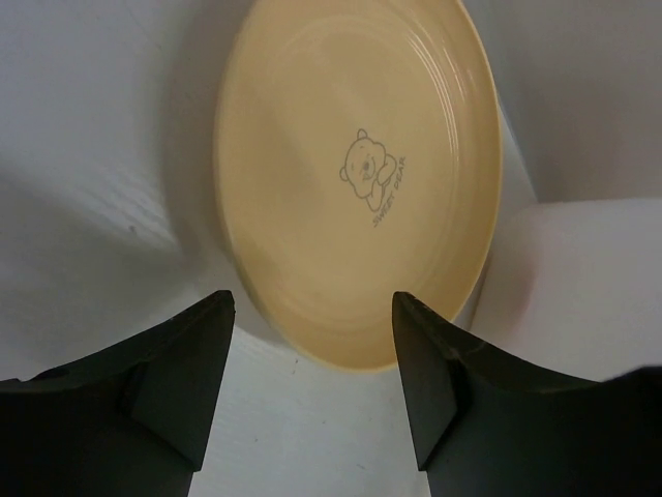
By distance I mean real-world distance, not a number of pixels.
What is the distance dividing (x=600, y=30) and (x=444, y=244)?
175 mm

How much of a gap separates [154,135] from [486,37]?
24.9 cm

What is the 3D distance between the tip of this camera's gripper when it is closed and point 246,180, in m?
0.053

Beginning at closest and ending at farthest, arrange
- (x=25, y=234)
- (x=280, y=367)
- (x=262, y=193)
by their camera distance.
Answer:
1. (x=25, y=234)
2. (x=262, y=193)
3. (x=280, y=367)

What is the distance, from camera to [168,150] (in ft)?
0.481

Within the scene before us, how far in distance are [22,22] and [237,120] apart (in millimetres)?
67

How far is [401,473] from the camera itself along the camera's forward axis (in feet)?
0.888

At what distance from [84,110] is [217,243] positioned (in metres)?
0.064

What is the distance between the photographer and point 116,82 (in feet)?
0.437

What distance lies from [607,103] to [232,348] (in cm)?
31.6

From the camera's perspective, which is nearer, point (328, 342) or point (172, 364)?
point (172, 364)

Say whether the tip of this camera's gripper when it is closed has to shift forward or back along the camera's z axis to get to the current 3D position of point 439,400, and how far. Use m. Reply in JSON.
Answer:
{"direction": "back", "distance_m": 0.062}

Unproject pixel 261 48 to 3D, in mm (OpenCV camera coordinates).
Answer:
(-28, -80, 156)

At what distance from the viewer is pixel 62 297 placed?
0.130 meters

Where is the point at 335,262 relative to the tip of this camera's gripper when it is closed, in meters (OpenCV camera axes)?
(0.007, -0.012, 0.051)

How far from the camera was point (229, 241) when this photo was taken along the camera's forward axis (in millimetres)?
146

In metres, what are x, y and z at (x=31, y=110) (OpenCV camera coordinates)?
(-0.090, -0.043, 0.119)

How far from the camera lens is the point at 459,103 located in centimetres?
24.2

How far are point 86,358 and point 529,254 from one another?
27.8cm

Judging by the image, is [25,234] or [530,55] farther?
[530,55]

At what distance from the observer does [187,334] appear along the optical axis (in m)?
0.099

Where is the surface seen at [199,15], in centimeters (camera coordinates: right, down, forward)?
(-5.0, -8.9, 14.8)

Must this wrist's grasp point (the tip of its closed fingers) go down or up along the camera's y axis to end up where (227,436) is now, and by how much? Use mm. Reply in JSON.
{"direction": "down", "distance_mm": 63}

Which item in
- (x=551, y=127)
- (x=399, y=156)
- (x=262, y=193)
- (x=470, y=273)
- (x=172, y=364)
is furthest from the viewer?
(x=551, y=127)

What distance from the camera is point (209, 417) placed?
117 mm

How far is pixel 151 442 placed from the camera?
78 millimetres

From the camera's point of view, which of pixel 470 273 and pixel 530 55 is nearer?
pixel 470 273
